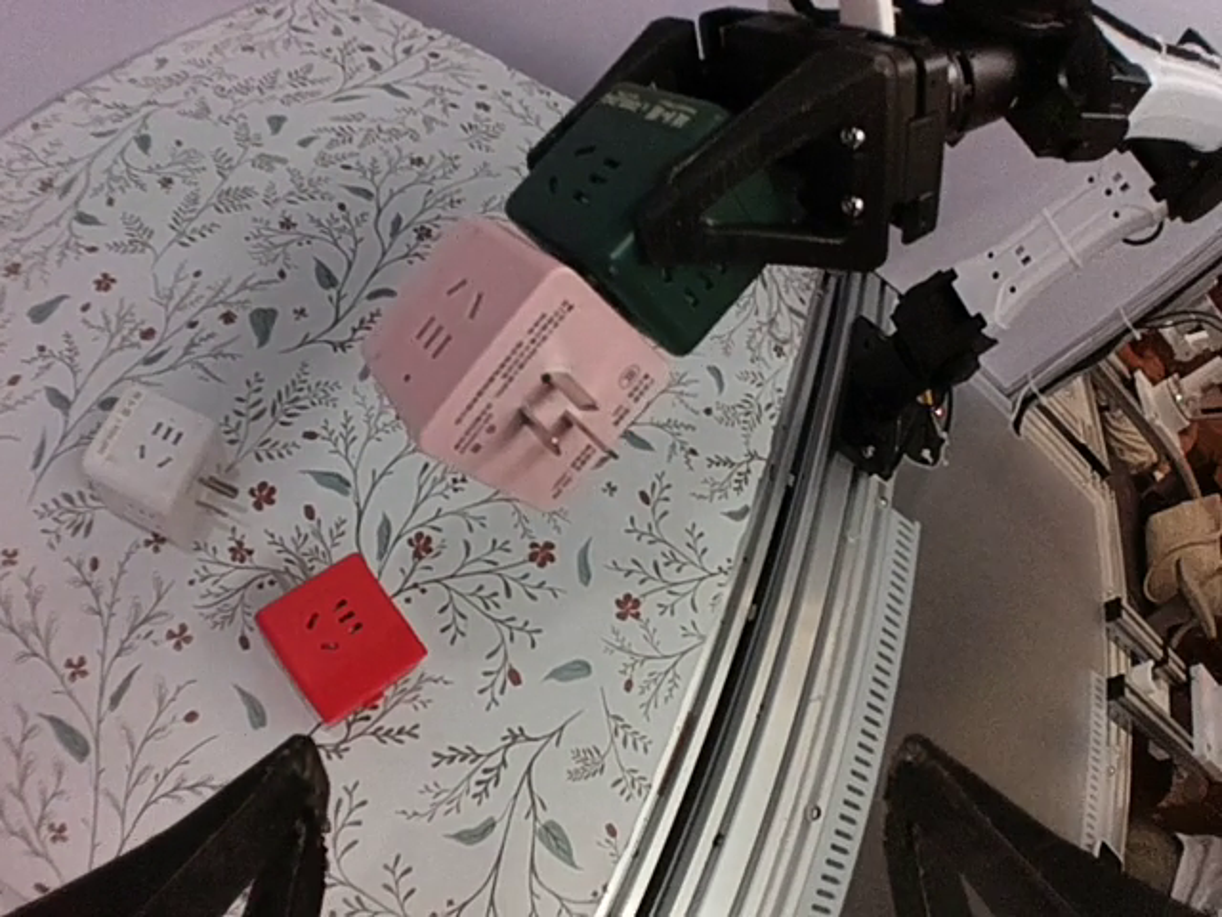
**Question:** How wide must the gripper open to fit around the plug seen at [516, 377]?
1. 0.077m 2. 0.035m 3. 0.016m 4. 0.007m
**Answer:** 1. 0.077m

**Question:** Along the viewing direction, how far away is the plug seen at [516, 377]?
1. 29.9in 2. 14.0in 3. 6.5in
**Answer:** 3. 6.5in

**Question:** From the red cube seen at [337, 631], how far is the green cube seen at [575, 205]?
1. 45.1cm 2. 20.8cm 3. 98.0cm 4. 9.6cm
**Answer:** 2. 20.8cm

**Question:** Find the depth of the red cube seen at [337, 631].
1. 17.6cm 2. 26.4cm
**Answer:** 2. 26.4cm

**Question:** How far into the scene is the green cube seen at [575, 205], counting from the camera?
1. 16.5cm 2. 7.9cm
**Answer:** 1. 16.5cm

